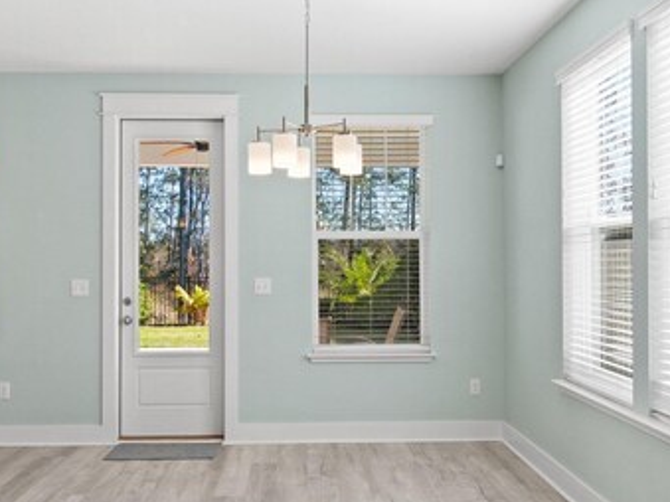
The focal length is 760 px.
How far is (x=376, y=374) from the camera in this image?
546 cm

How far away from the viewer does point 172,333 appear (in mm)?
5471

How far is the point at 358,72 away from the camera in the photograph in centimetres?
544

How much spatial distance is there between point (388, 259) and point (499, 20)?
1.94m

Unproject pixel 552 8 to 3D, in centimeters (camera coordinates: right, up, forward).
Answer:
(119, 132, 413)

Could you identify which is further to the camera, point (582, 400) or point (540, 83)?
point (540, 83)

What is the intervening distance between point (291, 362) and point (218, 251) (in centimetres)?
96

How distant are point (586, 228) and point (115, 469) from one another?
3.17m

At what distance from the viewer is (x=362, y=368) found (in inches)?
215

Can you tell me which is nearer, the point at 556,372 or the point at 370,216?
the point at 556,372

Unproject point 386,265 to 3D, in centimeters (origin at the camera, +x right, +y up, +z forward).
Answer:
(38, -11, 556)

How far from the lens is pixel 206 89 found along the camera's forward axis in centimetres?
545

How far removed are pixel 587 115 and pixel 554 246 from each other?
33.6 inches

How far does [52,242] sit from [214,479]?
2105 mm

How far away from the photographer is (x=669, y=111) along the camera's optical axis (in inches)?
121

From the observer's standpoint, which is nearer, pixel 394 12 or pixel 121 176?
pixel 394 12

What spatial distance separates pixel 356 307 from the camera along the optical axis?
5544 mm

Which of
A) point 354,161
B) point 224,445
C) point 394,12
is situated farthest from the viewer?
point 224,445

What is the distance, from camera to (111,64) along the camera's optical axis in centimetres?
520

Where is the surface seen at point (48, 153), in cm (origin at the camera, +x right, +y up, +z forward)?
(-205, 70, 538)

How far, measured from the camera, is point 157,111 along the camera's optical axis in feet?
17.7

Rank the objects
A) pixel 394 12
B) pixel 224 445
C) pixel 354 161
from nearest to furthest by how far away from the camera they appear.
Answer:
pixel 354 161 < pixel 394 12 < pixel 224 445

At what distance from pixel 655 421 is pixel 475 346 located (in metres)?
2.37
